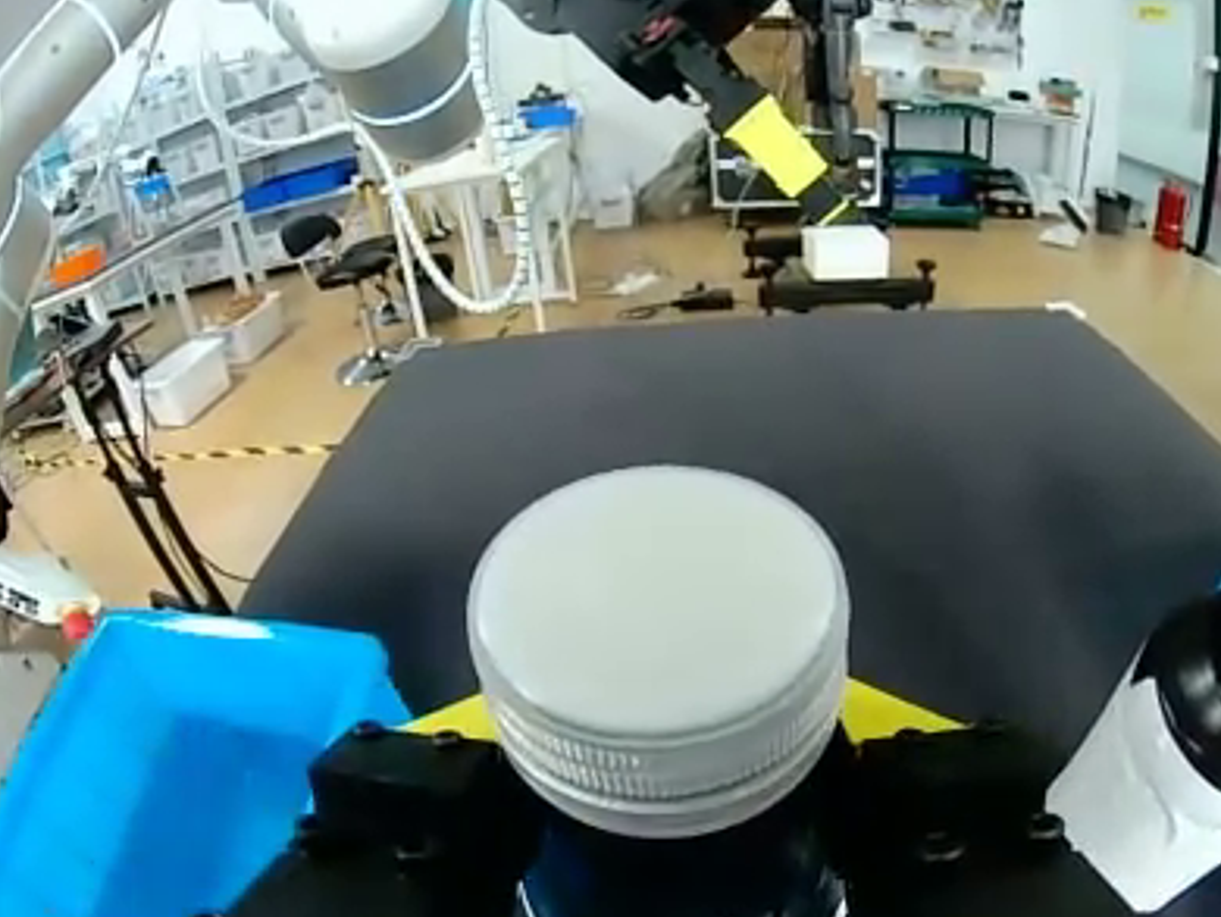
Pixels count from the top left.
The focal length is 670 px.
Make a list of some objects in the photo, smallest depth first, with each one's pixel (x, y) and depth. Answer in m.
white storage bin: [189, 380], 2.074 m
black stool: [367, 261], 2.185 m
small white box: [843, 251], 2.365 m
white storage bin: [248, 336], 2.479 m
red fire extinguisher: [1169, 226], 3.278 m
blue plastic bin: [273, 192], 3.294 m
small white box: [615, 208], 3.771 m

